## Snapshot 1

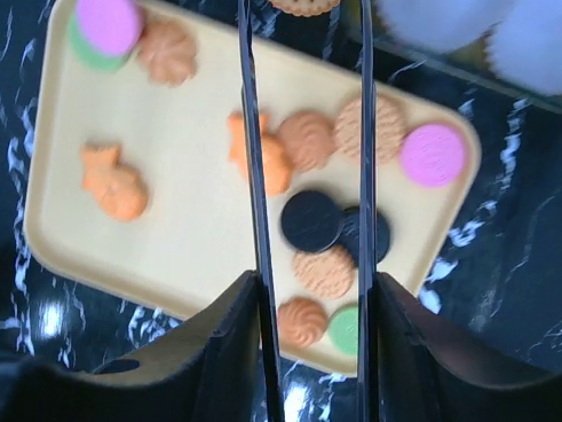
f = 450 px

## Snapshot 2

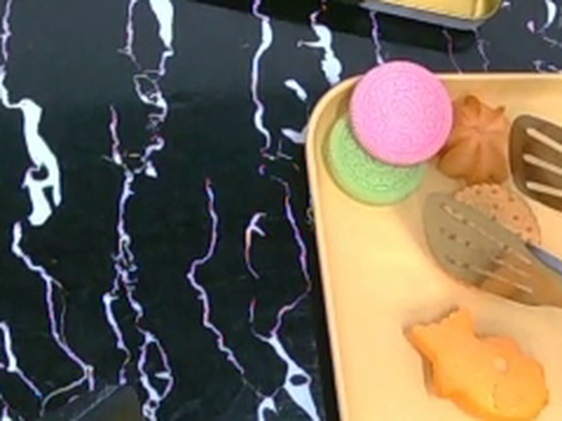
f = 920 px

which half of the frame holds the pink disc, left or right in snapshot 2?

right

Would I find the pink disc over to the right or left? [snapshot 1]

right

